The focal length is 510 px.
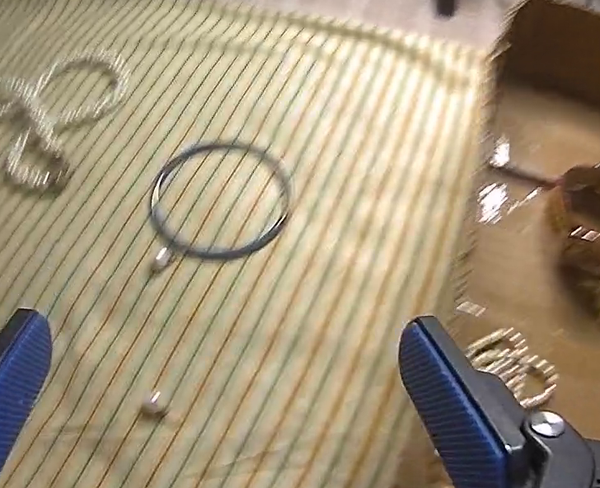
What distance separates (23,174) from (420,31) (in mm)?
271

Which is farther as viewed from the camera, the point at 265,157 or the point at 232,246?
the point at 265,157

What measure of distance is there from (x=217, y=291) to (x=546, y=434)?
0.18 m

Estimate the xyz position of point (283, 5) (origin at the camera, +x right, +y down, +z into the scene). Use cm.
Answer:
(-0.8, -16.6, 32.8)

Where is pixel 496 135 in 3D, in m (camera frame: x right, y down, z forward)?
(0.112, -0.057, 0.267)

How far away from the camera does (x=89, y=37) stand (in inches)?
12.06

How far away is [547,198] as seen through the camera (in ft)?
0.82

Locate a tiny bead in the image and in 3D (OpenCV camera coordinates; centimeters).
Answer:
(153, 405), at (-6.0, 7.1, 20.5)

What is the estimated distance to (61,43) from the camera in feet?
1.00

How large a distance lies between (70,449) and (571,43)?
343 millimetres

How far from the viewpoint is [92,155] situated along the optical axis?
0.27m

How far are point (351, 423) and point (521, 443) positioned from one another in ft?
0.46

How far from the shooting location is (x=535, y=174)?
0.841 ft

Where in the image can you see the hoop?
[222, 201]

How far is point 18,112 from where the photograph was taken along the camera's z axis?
278 mm

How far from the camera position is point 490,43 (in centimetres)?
31.7

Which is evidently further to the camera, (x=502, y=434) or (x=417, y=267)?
(x=417, y=267)

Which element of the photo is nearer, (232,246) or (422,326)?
(422,326)

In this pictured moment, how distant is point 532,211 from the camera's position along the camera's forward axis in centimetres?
24.7
